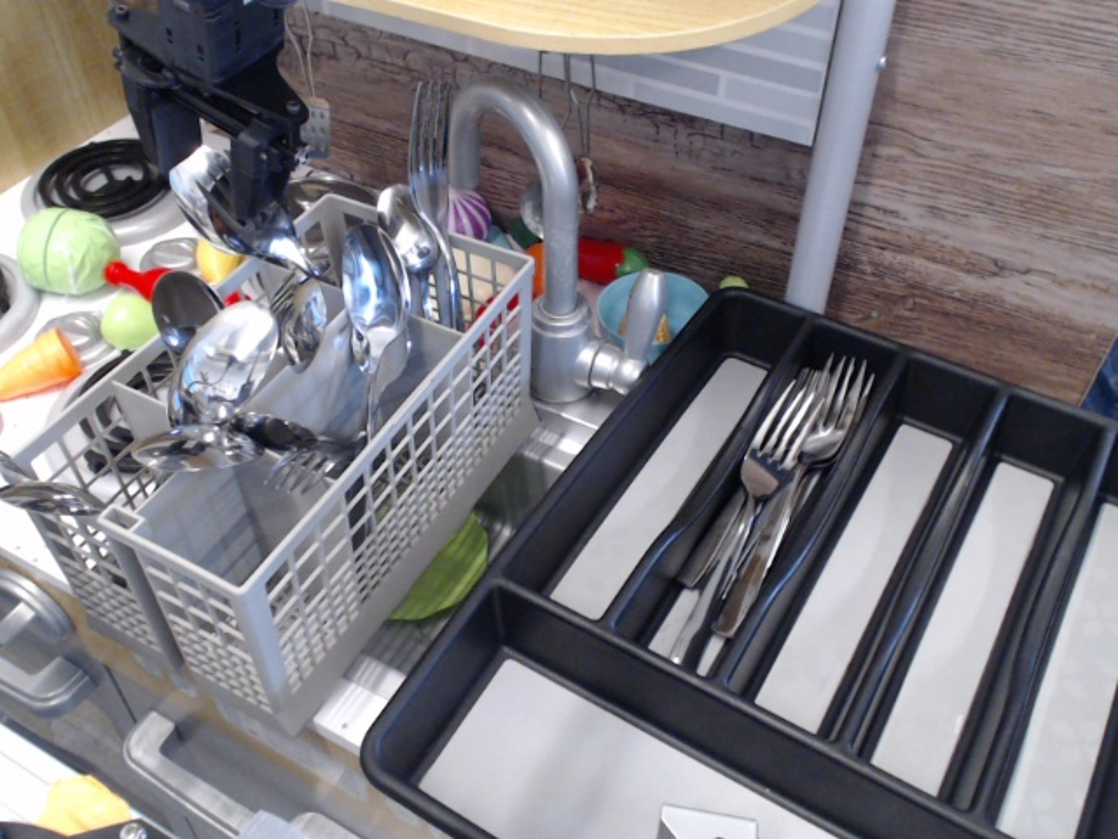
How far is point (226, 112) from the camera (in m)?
0.46
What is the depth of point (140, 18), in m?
0.46
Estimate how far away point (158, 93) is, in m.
0.47
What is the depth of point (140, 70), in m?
0.46
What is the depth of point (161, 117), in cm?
47.9
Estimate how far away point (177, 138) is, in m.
0.50
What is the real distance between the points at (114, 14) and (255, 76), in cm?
7.0
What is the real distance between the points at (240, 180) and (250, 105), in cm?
4.0
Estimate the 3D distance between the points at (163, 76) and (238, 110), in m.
0.04
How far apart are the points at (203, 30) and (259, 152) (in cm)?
5.3
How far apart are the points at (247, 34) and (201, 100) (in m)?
0.04
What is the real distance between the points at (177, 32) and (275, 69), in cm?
4.2
